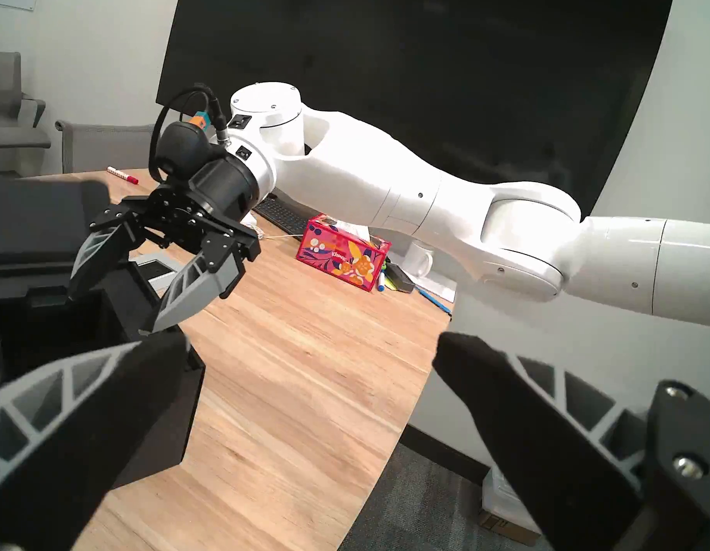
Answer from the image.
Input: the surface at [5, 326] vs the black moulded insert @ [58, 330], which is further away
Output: The black moulded insert @ [58, 330] is more distant.
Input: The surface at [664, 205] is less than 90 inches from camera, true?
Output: Yes.
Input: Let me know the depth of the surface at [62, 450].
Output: Close to 2.3 inches.
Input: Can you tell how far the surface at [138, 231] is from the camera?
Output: Close to 12.3 inches.
